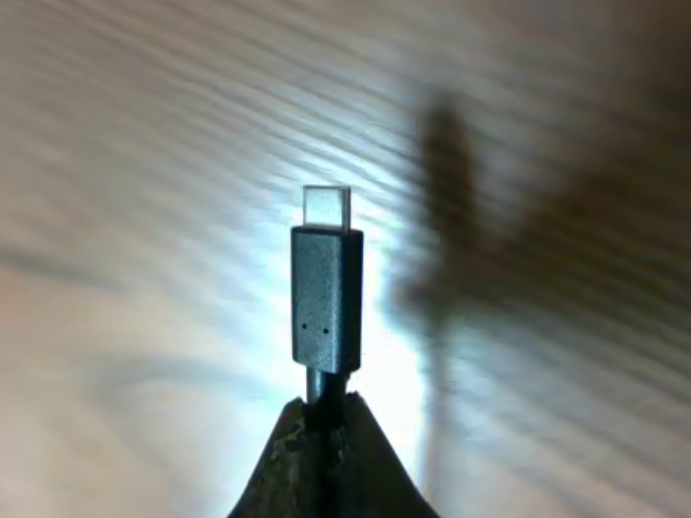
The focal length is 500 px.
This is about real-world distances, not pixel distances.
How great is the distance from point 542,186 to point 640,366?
1.55 inches

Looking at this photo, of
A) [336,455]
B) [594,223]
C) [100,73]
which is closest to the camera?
[336,455]

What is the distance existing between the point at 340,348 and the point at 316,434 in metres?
0.01

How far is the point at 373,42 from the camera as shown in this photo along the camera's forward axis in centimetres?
9.4

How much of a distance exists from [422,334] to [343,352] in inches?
1.27

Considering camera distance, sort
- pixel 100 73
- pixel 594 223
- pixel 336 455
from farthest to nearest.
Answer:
pixel 100 73, pixel 594 223, pixel 336 455

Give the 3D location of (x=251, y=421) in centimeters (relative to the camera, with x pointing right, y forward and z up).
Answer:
(-2.6, 13.9, -4.6)

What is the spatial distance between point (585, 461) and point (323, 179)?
8.1cm

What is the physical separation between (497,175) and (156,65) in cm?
7.8

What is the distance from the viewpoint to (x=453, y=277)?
0.10 meters

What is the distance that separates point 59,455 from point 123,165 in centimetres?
12.6

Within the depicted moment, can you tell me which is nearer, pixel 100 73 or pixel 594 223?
pixel 594 223

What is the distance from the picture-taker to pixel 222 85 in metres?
0.11

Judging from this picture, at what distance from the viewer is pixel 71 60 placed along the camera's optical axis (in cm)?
11.8

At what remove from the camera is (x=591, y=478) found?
10.9 cm

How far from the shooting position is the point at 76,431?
0.565ft

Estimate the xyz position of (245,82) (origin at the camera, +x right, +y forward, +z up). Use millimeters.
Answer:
(-21, 105, 38)

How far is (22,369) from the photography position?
171 millimetres

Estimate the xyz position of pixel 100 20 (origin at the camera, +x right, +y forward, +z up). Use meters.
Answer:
(-0.057, 0.112, 0.055)

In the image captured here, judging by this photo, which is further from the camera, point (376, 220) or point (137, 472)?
point (137, 472)

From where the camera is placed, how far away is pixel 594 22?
0.08m

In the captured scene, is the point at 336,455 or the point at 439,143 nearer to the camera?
the point at 336,455

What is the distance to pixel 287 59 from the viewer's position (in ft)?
0.33
